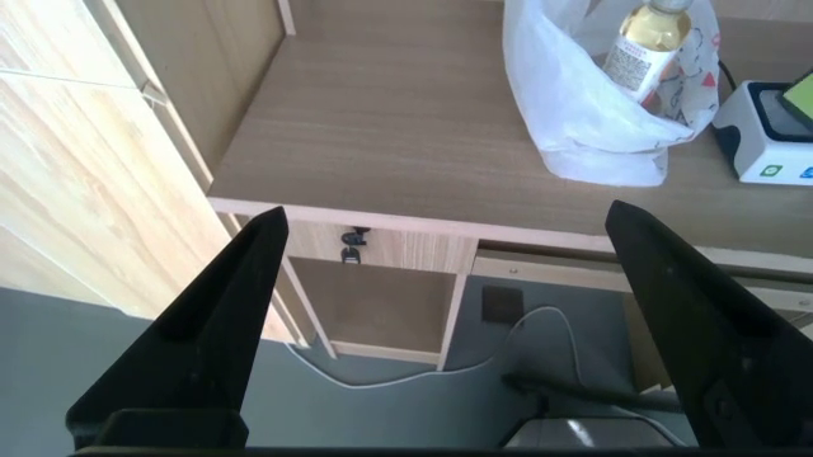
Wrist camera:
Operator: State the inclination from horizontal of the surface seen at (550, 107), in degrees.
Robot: 72
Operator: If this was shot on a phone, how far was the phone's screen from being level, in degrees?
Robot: 35
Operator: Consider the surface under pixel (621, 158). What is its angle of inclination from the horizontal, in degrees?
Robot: 89
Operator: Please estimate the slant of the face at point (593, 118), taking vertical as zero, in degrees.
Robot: 19
